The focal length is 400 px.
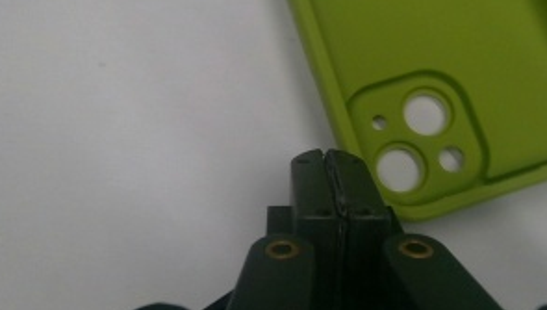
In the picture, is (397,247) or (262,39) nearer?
(397,247)

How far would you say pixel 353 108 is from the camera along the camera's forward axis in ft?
0.39

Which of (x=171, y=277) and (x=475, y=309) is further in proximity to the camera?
(x=171, y=277)

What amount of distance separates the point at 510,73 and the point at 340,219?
3.27 inches

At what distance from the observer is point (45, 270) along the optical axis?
11.4cm

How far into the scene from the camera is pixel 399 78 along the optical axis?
120 millimetres

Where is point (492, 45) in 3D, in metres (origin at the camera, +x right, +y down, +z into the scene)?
(0.066, -0.033, 0.119)

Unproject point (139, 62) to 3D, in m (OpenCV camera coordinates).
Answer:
(-0.041, -0.028, 0.125)

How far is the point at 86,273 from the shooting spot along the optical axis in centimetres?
11.3

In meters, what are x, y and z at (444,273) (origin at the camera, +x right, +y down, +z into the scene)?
(0.026, 0.018, 0.059)

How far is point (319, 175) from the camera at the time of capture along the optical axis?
8.4 cm

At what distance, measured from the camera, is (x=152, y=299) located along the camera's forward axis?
4.33 inches

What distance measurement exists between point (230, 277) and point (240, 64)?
0.06 meters

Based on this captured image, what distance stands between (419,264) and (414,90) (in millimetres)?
70

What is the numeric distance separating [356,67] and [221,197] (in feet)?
0.18

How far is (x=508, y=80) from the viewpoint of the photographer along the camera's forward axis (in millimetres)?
116

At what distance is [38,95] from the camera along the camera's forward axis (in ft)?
0.41

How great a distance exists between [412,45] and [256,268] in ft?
0.29

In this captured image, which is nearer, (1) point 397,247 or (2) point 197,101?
(1) point 397,247

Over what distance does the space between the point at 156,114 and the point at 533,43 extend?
0.12 m

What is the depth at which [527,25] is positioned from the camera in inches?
4.76
